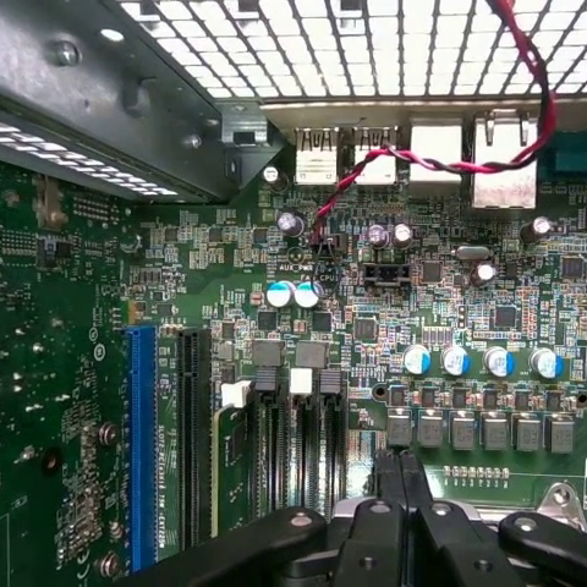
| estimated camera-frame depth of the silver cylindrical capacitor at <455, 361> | 152 mm |
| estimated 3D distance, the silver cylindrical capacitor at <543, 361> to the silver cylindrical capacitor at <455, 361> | 27 mm |
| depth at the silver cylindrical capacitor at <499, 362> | 150 mm |
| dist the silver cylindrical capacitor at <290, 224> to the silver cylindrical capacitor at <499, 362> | 78 mm |
